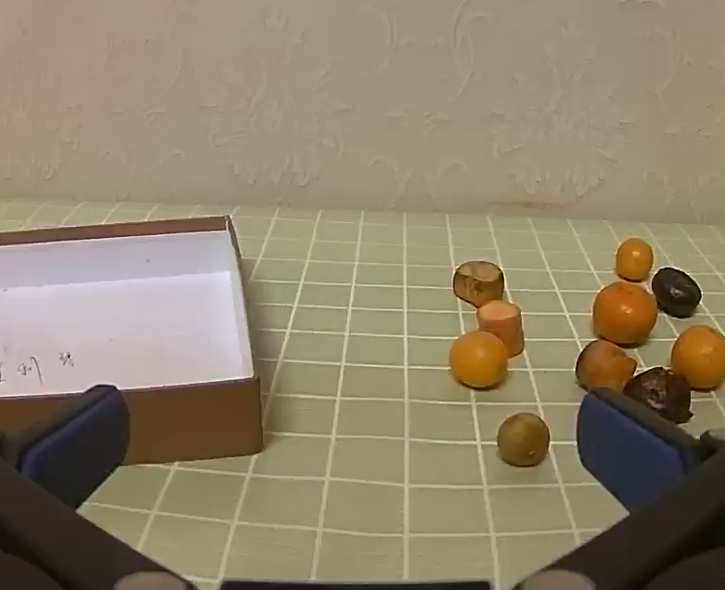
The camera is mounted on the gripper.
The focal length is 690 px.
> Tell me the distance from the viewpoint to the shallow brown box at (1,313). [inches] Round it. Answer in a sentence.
The estimated depth of the shallow brown box at (1,313) from the camera is 18 inches.
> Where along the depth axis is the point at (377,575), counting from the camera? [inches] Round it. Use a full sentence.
The distance from the camera to the point at (377,575) comes out to 11 inches.
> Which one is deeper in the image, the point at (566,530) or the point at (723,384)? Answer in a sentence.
Out of the point at (723,384) and the point at (566,530), the one further from the camera is the point at (723,384).
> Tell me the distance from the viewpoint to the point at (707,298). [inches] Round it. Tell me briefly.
The point at (707,298) sits 20 inches from the camera.
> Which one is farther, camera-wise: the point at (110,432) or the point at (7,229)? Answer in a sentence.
Of the two, the point at (110,432) and the point at (7,229), the farther is the point at (7,229).
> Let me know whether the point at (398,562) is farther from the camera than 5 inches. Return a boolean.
true
